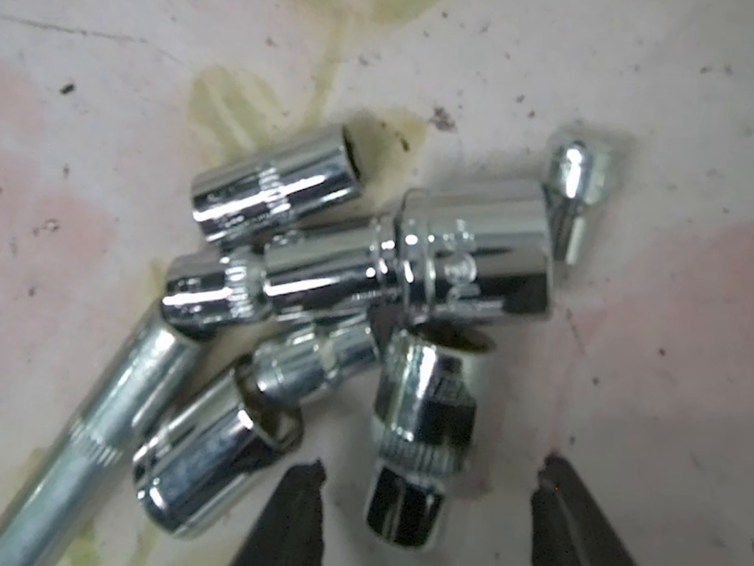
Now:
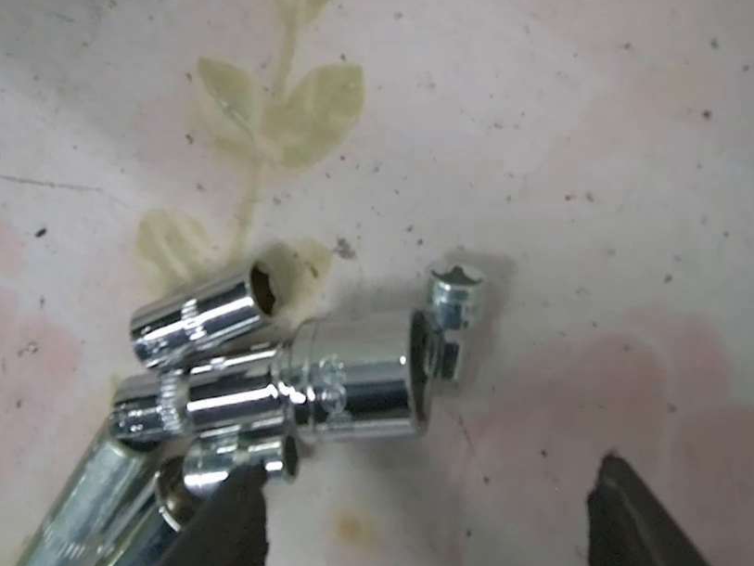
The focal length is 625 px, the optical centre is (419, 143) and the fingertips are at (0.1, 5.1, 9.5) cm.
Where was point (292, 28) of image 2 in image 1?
out of view
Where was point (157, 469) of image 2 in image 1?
[220, 364]
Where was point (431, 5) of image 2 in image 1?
out of view
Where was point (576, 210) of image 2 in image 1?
[712, 83]
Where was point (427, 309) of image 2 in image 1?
[552, 184]
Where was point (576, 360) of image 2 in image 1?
[703, 249]
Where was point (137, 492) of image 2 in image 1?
[193, 388]
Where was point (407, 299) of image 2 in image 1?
[514, 178]
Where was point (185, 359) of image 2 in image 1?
[254, 236]
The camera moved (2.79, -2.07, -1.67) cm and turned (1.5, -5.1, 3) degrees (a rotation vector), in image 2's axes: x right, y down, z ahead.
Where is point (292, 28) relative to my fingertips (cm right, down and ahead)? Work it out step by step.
Match in image 1: out of view, so can't triangulate
Estimated depth ≈ 12.5 cm
Right of the camera ≈ -2.5 cm
Down from the camera ≈ -2.1 cm
From the fingertips = (right, down, depth) - fingertips = (-2.5, -2.1, 12.5) - (0.1, 5.1, 9.5) = (-2.6, -7.2, 3.0) cm
Is that point where the fingertips would close? no
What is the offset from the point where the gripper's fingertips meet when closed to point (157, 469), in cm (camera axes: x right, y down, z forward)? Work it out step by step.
Match in image 1: (220, 364)
Lens distortion: small
Corrected for the turn = (220, 364) rotated by (-1.5, 5.1, -3) degrees = (290, 386)
Parallax in x = 290 - 157 = 133 px
Pixels from centre = 290 - 419 = -129 px
Depth = (focal length · move right - pixels from centre · move ahead) / parallax = (625 · 2.79 - (-129) · (-1.67)) / 133 = (1743.75 - 215.43) / 133 = 1528.32 / 133 = 11.5 cm
Right of the camera ≈ -4.8 cm
Down from the camera ≈ 5.5 cm
From the fingertips = (right, down, depth) - fingertips = (-4.8, 5.5, 11.5) - (0.1, 5.1, 9.5) = (-4.9, 0.4, 2.0) cm
Is that point where the fingertips would close? maybe
